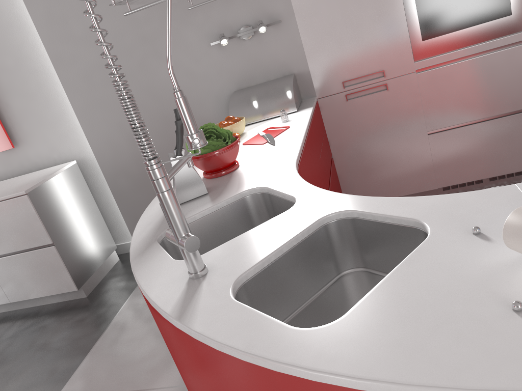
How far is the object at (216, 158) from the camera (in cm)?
190.1
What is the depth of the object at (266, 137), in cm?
220.4
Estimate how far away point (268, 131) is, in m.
2.256
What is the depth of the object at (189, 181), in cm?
169.0
